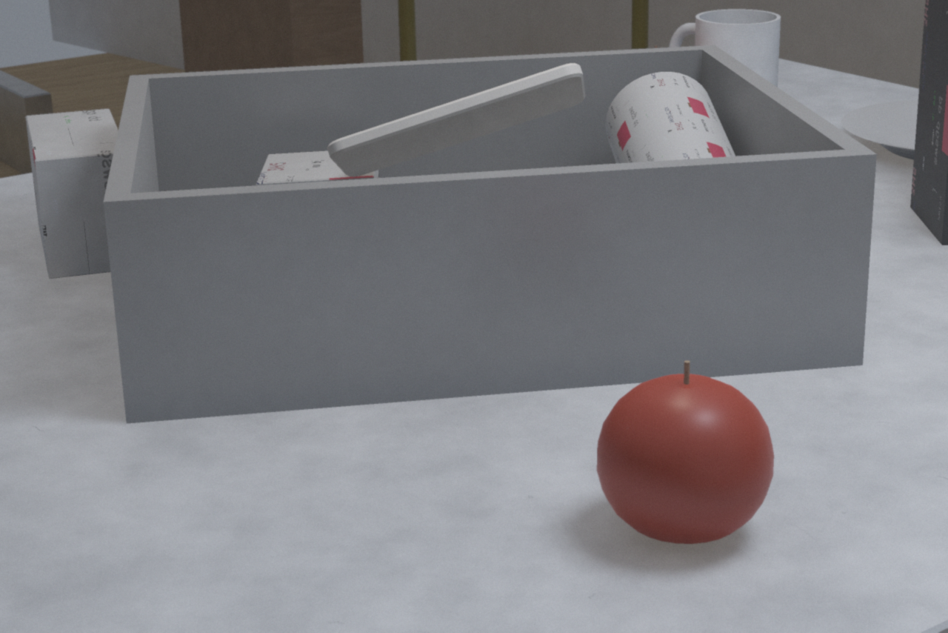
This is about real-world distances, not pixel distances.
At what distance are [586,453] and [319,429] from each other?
0.14 metres

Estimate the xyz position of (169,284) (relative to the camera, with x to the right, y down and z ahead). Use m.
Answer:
(-0.154, -0.016, 0.839)

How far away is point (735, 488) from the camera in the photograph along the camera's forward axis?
0.69 metres

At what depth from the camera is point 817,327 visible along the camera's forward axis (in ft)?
2.96

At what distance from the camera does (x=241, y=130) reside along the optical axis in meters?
1.11

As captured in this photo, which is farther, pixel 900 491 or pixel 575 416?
pixel 575 416

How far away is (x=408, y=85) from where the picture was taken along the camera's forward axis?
3.656ft

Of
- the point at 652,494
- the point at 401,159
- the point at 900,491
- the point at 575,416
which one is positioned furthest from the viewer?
the point at 401,159

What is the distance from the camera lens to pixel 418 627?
0.67 meters

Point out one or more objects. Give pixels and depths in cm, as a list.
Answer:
- box (72, 187): 106.5 cm

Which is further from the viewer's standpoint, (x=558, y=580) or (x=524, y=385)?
(x=524, y=385)

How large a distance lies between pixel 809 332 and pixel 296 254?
0.28m

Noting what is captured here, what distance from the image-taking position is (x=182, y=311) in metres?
0.84

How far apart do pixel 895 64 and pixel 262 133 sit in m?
2.65

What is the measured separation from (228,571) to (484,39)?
3.74 metres

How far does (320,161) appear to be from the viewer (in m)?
1.04

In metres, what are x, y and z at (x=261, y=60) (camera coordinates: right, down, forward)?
(-0.465, -0.561, 3.630)

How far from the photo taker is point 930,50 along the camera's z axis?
112.4 cm
